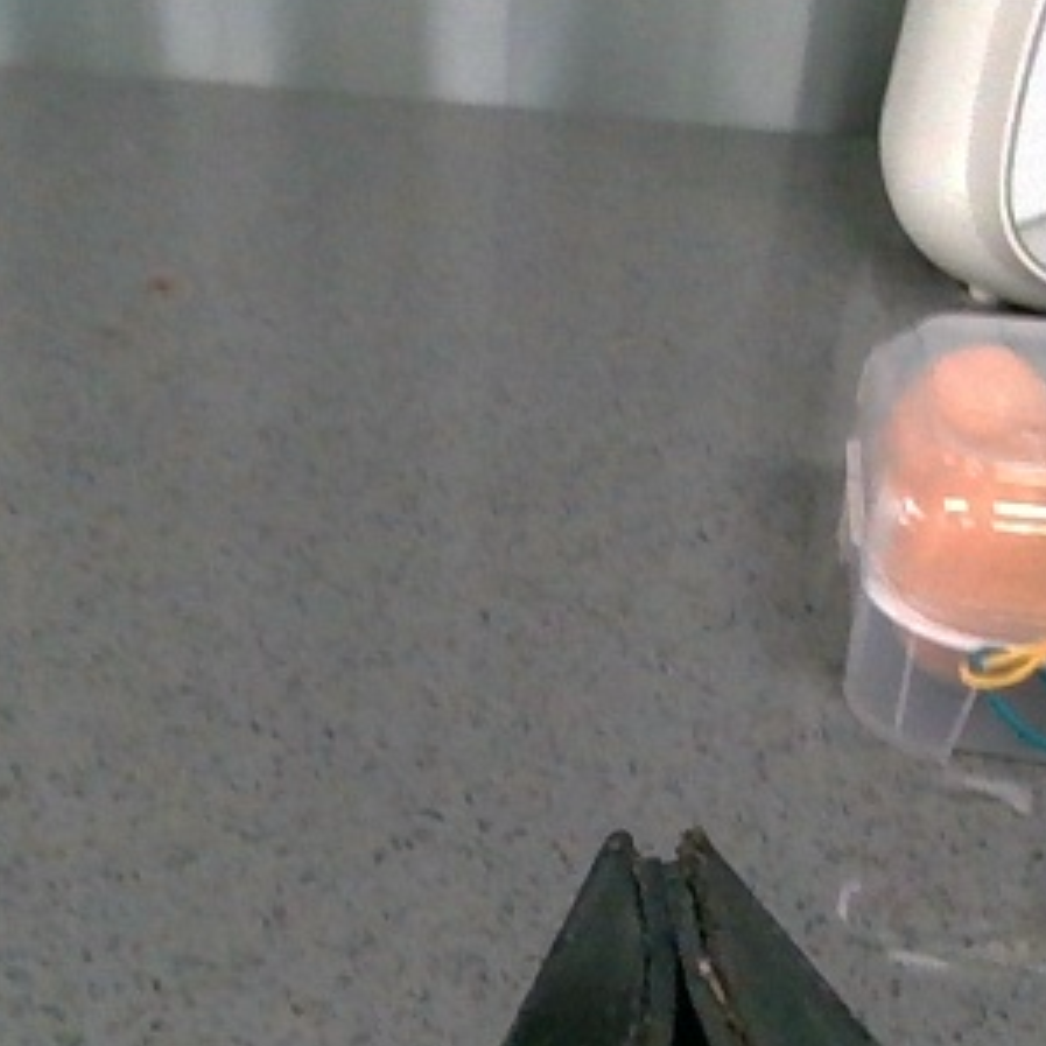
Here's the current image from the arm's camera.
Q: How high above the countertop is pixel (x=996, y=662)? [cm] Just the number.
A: 3.3
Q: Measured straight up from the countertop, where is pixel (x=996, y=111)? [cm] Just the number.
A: 8.0
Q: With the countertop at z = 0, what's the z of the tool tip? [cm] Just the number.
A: 11.6
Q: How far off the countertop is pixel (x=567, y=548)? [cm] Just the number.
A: 0.0
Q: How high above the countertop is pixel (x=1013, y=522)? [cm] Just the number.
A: 5.4
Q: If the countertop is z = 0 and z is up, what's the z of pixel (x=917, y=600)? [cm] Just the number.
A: 3.5
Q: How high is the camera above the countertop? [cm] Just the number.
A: 18.9
